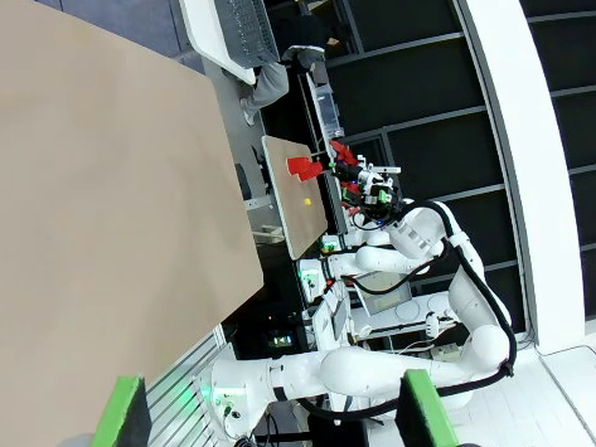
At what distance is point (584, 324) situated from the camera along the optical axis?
3.42 m

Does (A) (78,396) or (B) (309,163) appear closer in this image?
(A) (78,396)

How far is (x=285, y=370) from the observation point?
1.04m

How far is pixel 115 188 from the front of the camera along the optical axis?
0.66 m

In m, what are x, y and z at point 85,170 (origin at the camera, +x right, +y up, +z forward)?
(-0.296, 0.078, 0.589)

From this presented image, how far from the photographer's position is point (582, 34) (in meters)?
3.10

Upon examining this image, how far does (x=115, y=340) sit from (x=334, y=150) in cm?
307.6

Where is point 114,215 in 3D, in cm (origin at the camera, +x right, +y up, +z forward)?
(-27.1, 1.4, 63.9)

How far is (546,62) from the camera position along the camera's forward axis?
320.9cm

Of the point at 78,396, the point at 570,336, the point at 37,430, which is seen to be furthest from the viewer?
the point at 570,336

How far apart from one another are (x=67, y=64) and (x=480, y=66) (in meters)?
3.50

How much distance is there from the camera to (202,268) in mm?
885

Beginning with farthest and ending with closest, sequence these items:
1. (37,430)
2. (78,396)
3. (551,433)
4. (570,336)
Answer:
(570,336) > (551,433) > (78,396) > (37,430)

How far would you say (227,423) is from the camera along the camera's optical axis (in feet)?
3.45

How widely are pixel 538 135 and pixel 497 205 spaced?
70.0 centimetres

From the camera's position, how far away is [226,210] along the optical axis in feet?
3.59

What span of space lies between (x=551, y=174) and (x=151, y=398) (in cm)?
351.3

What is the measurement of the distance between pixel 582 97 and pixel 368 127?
1871mm

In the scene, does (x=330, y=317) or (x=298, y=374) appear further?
(x=330, y=317)

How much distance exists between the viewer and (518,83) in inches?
128.35

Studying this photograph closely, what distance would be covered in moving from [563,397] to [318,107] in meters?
2.77

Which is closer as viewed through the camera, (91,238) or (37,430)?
(37,430)

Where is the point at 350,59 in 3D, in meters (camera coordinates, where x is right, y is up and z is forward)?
(0.441, 1.348, 3.587)
